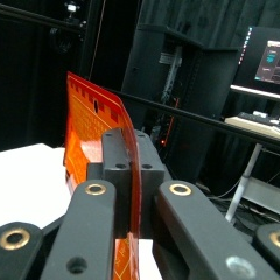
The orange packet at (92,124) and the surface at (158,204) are 0.11 metres apart.
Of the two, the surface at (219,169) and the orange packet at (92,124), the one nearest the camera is the orange packet at (92,124).
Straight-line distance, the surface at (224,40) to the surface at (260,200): 1.21 metres.
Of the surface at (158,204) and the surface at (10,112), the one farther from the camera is the surface at (10,112).
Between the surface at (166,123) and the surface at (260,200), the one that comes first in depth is the surface at (260,200).
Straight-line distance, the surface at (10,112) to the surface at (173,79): 1.34 metres.
